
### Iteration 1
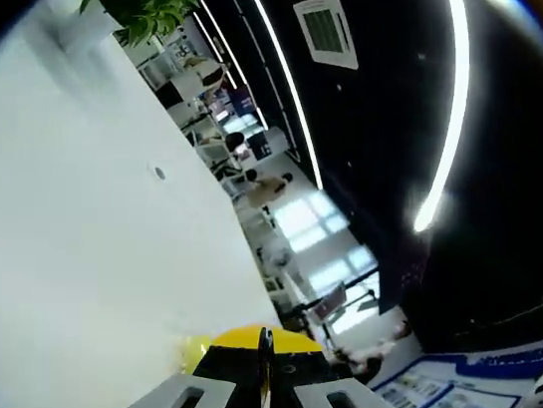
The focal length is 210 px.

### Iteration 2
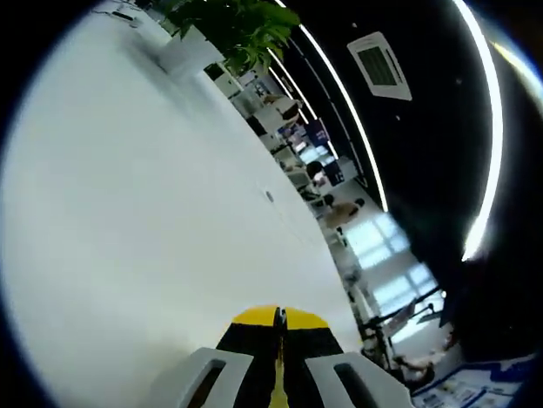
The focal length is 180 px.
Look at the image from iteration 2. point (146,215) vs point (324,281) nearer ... Point (146,215).
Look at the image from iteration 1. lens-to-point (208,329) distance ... 1.0 feet.
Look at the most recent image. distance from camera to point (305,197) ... 10.7 feet.
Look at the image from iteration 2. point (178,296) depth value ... 0.4 feet.
